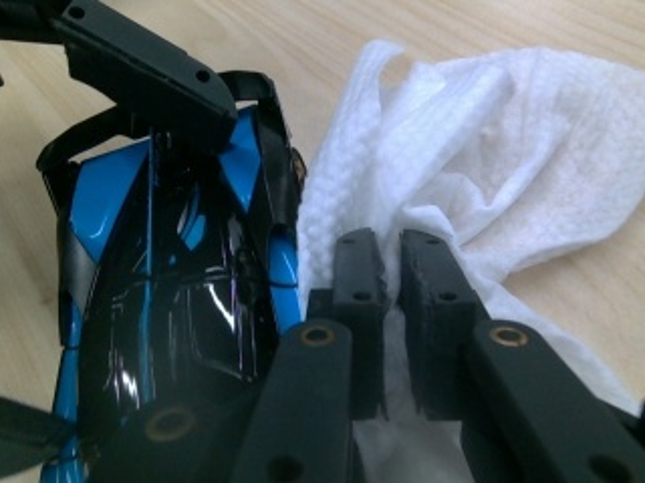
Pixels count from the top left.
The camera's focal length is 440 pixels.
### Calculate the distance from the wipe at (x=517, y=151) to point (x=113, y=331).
9.8 centimeters

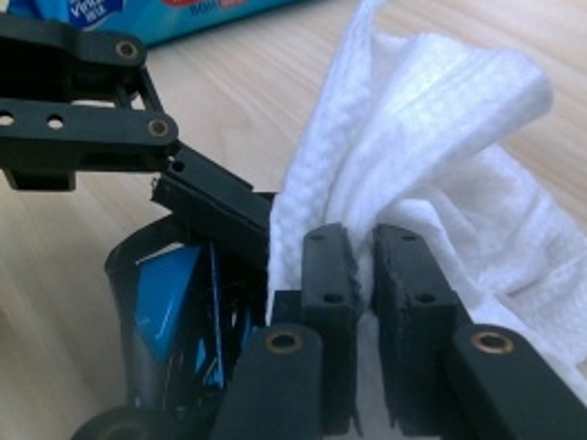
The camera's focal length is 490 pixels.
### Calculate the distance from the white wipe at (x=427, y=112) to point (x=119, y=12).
19.5 centimeters

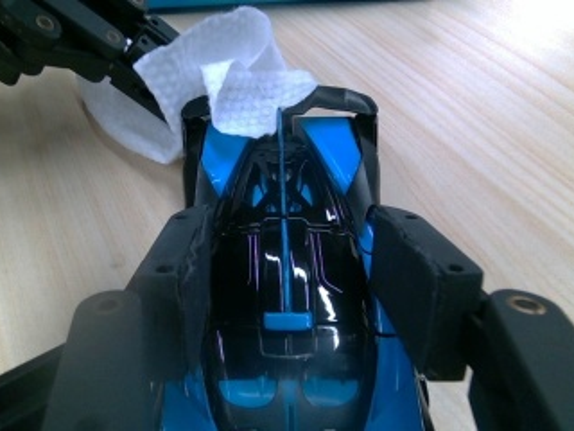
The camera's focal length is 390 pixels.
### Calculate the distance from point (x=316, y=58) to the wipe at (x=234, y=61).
9.8 centimeters

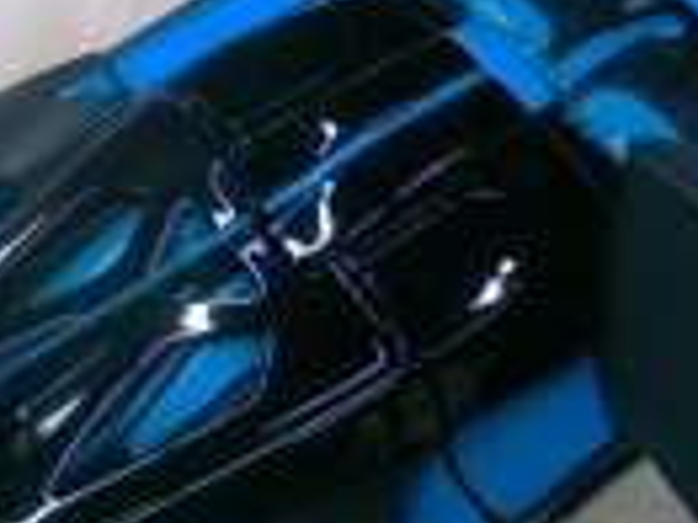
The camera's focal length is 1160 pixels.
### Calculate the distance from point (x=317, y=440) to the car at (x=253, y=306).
1.0 centimeters

